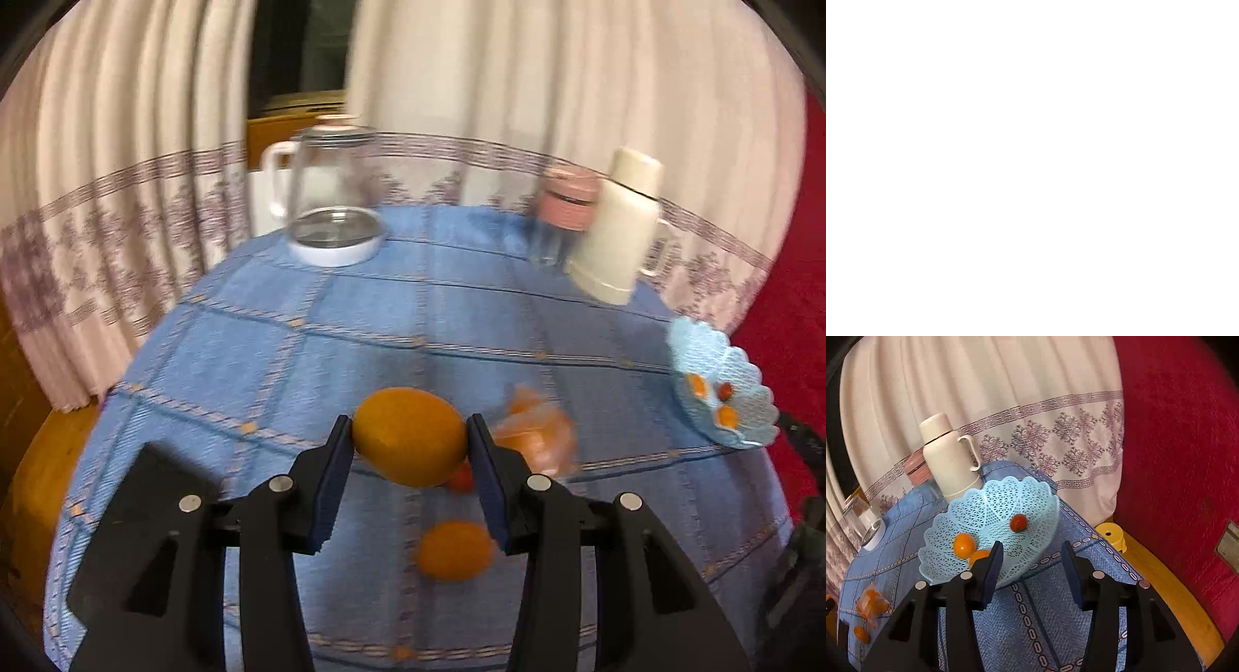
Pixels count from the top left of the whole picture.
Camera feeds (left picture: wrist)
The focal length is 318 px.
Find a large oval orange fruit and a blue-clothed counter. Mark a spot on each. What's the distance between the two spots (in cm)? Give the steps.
Large oval orange fruit: at (410, 437), depth ≈ 10.4 cm
Blue-clothed counter: at (362, 331), depth ≈ 31.1 cm
Gap in the image plane ≈ 6.2 cm
Depth gap = 31.1 − 10.4 = 20.7 cm
Total distance = √(gap in the image plane² + depth gap²) = √(6.2² + 20.7²) = 21.6 cm
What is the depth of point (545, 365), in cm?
29.7
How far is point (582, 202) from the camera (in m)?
0.375
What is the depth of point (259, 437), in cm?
20.6
